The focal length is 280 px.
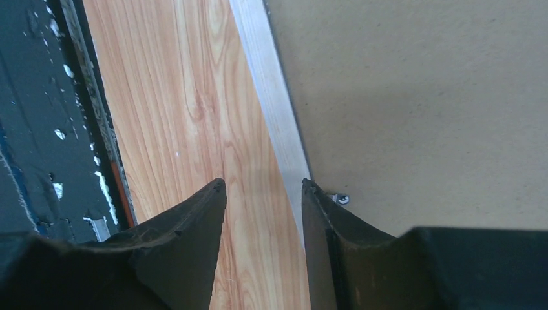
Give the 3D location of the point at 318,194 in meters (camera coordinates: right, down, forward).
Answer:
(0.020, 0.017, 0.117)

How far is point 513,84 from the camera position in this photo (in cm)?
15.1

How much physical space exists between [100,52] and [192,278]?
144mm

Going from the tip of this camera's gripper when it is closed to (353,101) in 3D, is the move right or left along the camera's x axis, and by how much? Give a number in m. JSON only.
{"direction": "right", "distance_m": 0.053}

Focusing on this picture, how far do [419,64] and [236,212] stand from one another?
144 millimetres

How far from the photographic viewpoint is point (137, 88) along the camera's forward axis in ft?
0.55

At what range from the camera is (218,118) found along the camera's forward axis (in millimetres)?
170

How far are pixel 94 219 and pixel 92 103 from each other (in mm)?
86

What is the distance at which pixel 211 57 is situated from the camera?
0.16 m

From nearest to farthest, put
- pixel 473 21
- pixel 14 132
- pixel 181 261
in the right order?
pixel 181 261, pixel 473 21, pixel 14 132

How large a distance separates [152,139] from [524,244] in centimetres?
18.1

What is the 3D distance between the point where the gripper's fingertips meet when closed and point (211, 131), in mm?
50

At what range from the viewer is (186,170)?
0.601ft

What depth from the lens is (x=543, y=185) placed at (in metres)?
0.17

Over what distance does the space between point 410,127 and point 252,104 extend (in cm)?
9.5

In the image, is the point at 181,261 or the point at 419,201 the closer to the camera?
the point at 181,261

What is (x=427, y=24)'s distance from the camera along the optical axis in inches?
5.69

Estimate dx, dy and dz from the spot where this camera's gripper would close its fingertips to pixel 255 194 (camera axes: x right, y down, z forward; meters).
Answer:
(-0.004, 0.010, 0.037)

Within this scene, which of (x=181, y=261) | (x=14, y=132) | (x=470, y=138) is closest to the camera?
(x=181, y=261)

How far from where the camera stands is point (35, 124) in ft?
0.59

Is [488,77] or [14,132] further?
[14,132]

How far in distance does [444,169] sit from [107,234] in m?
0.24

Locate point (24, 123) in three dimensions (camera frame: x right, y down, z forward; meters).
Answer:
(-0.162, -0.020, 0.180)

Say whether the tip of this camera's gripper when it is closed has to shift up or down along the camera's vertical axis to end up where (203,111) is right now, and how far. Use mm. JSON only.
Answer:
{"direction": "up", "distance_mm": 44}

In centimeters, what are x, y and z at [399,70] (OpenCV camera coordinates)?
(7.1, -4.6, 15.3)

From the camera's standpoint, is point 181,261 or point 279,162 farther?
point 279,162

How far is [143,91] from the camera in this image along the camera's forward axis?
0.551ft
